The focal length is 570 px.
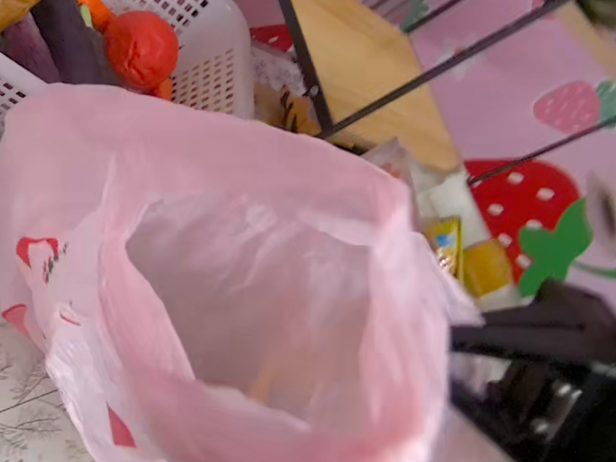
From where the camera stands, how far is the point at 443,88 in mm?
884

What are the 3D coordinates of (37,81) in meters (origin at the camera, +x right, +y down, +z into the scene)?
(-0.174, -0.090, 0.330)

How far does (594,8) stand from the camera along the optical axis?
1.558 feet

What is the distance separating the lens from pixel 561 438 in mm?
313

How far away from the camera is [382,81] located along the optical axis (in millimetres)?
637

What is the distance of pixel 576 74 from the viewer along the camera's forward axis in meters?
0.804

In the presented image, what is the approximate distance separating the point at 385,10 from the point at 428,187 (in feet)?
1.603

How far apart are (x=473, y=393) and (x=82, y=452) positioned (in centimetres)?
25.4

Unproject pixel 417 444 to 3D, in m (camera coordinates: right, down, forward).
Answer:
(0.013, 0.026, 0.087)

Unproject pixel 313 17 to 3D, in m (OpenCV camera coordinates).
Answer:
(0.002, -0.193, 0.556)

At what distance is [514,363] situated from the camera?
0.331 meters

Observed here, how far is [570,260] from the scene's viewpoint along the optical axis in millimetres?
803

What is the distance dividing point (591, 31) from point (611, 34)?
0.093ft

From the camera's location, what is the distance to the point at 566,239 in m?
0.806

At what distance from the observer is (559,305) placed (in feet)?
1.092
